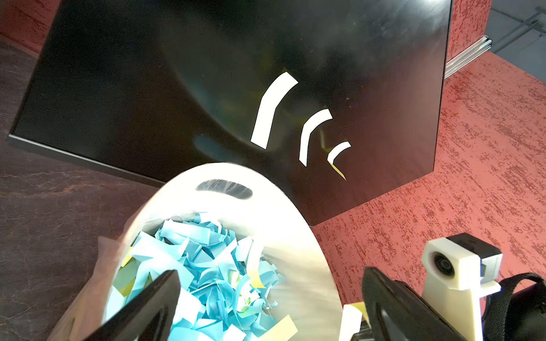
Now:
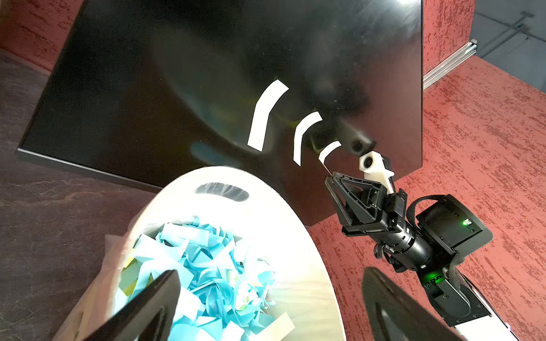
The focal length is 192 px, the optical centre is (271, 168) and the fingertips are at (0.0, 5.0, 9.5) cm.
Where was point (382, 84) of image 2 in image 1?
[399, 81]
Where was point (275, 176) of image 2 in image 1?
[281, 174]
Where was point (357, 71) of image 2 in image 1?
[373, 66]
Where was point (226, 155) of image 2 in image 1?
[230, 151]
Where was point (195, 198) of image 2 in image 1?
[197, 195]
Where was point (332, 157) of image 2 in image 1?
[341, 158]
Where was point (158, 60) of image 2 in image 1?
[160, 45]
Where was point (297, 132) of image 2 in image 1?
[304, 130]
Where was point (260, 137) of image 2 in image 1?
[265, 133]
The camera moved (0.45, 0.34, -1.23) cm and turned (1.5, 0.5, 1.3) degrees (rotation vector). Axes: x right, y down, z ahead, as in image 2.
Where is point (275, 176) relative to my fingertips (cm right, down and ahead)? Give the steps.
Same point in image 1: (281, 174)
Lens distortion: small
Corrected for the turn = (281, 174) rotated by (-1.5, -0.5, -1.3) degrees = (280, 179)
Disparity in x = 280 − 275 = 5 px, too small to triangulate
Depth by eye ≈ 32.6 cm
Right of the camera ≈ 0.7 cm
Down from the camera ≈ 1.2 cm
Offset = (right, down, depth) − fingertips = (0.7, 1.2, 32.6) − (0.0, 5.0, 9.5) = (0.7, -3.8, 23.1) cm
Would closing now pinch that exact spot? no
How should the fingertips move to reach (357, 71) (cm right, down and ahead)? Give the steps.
Same point in image 1: (373, 66)
Lens distortion: small
Corrected for the turn = (373, 66) rotated by (-1.5, -0.5, -1.3) degrees = (367, 71)
Disparity in x = 367 − 357 = 10 px
Pixels from centre = 367 − 271 = 96 px
Depth = (focal length × move right − pixels from centre × move ahead) / disparity = (192 × 0.45 − 96 × (-1.23)) / 10 = (86.4 − (-118.08)) / 10 = 204.48 / 10 = 20.4 cm
Right of the camera ≈ 9.1 cm
Down from the camera ≈ -9.7 cm
Offset = (right, down, depth) − fingertips = (9.1, -9.7, 20.4) − (0.0, 5.0, 9.5) = (9.1, -14.7, 10.9) cm
Would closing now pinch that exact spot? no
